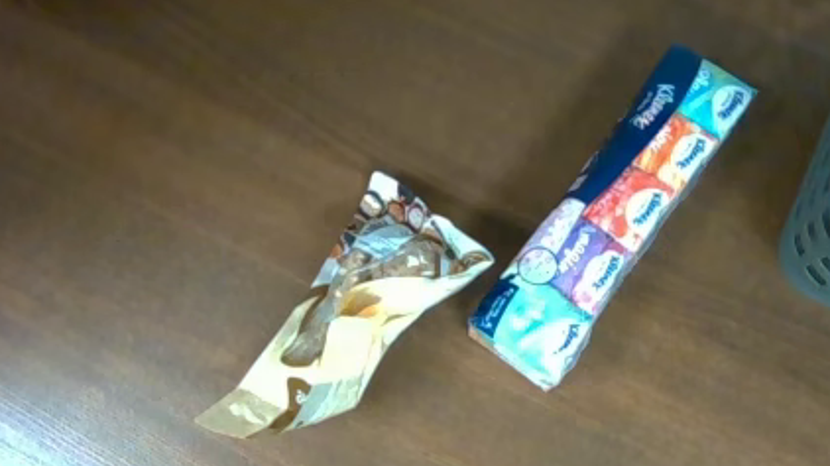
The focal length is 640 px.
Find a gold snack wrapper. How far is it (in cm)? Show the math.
Pixel: (406, 260)
Edge pixels: (279, 431), (436, 214)
Apparent span = sqrt((436 - 279)^2 + (431 - 214)^2) = 268 px
True span: about 17.8 cm
Distance = focal length * true span / apparent span = 640 * 17.8 / 268 = 42.5 cm
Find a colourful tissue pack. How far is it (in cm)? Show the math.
Pixel: (535, 315)
Edge pixels: (572, 185), (651, 241)
Apparent span = sqrt((651 - 572)^2 + (241 - 185)^2) = 97 px
True span: about 6.7 cm
Distance = focal length * true span / apparent span = 640 * 6.7 / 97 = 44.2 cm
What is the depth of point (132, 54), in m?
0.52
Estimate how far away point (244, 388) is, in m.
0.43
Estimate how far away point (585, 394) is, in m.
0.47
